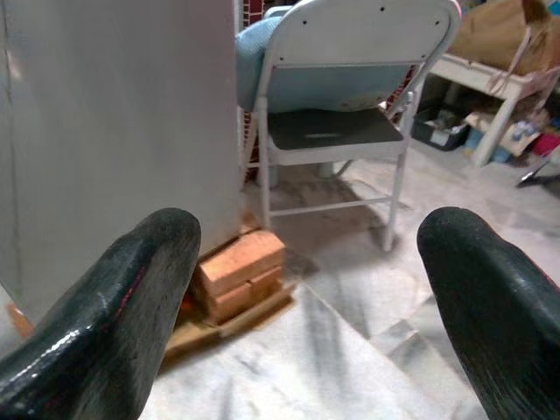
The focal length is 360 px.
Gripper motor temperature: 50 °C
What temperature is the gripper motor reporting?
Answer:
The gripper motor is reporting 50 °C.
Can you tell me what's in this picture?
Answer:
Two dark gripper fingers reach over a pale floor, with a large grey panel and some orange bricks on the left, a metal folding chair behind them, and a white table with a brown bag on it at the back right.
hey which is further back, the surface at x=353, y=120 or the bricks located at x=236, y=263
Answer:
The surface at x=353, y=120 is the more distant one.
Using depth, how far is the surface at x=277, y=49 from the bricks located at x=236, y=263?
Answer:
Estimated: 46.7 cm.
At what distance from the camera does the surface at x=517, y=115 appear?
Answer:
142.3 cm.
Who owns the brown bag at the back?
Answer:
I can't tell from the photo who owns it.
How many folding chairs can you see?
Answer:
Just one.
